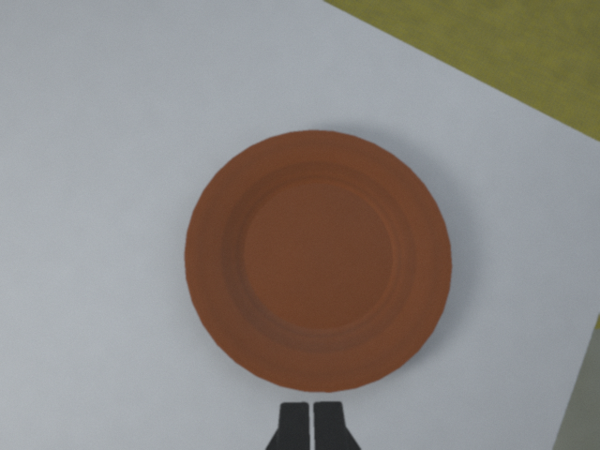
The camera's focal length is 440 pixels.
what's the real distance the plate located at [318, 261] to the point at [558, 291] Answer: Roughly 21.4 centimetres in a straight line.
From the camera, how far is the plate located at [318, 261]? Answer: 37.6 centimetres from the camera.
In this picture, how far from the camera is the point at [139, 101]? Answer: Roughly 41.3 centimetres from the viewpoint.
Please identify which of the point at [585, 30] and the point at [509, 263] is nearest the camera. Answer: Going with the point at [509, 263].
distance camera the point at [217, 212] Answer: I'd estimate 37.4 centimetres.
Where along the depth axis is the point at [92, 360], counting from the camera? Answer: It's roughly 34.5 centimetres from the lens.
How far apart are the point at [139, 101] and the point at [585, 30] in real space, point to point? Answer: It comes to 158.1 centimetres.
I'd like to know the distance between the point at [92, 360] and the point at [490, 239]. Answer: roughly 35.2 centimetres
